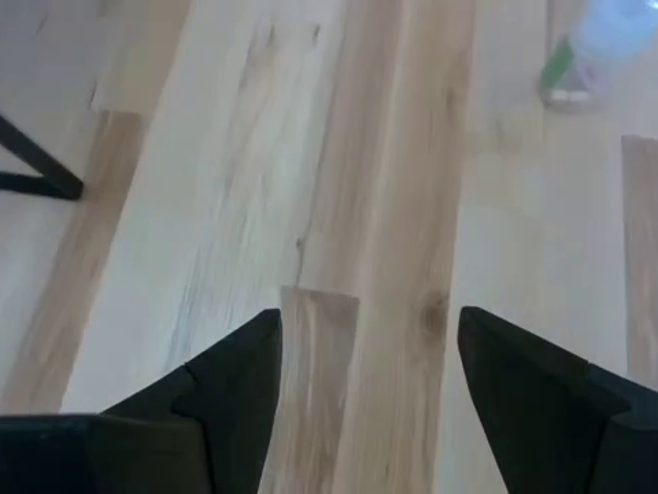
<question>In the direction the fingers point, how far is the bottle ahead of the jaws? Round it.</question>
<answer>0.13 m.</answer>
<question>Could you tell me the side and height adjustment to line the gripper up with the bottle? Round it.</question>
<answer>0.12 m right, then 0.08 m up.</answer>
